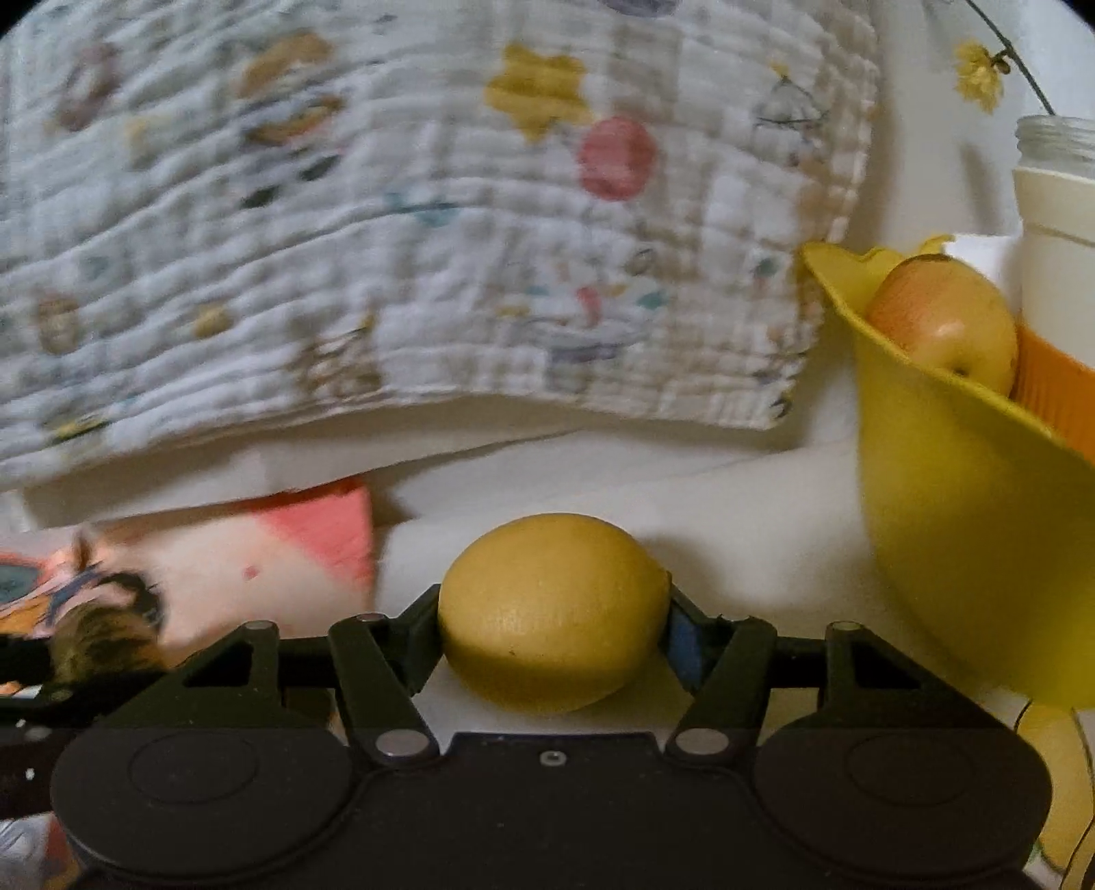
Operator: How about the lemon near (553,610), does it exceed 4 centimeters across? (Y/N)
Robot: Y.
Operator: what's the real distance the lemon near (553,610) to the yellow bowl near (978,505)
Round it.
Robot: Roughly 10 centimeters.
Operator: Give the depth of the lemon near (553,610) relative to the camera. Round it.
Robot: Roughly 10 centimeters.
